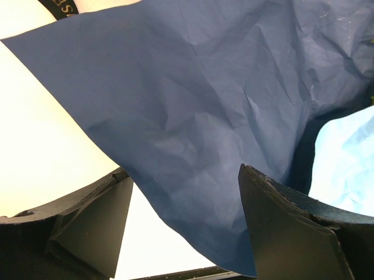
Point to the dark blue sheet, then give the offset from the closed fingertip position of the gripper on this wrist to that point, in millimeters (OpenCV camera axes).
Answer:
(199, 106), offset (13, -57, 90)

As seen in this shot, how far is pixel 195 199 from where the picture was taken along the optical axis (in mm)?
251

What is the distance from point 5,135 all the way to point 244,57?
0.879ft

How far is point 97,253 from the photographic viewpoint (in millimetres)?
92

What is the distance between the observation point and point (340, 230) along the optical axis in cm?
5.2

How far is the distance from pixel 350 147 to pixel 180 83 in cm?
19.8

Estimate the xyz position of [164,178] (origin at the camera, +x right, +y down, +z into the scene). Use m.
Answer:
(-0.025, 0.036, 0.240)

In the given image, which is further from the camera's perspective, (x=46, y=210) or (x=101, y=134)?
(x=101, y=134)

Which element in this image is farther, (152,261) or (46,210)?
(152,261)

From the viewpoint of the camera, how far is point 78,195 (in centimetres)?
9.1

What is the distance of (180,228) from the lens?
0.830ft

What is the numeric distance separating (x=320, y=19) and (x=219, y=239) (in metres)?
0.263

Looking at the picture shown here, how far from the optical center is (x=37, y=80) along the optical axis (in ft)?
0.764

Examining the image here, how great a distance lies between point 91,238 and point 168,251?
0.797 ft

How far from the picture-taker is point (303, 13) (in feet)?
0.762

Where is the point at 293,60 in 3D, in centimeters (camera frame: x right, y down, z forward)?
(11.4, -9.0, 24.6)

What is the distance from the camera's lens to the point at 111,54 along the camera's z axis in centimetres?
21.9
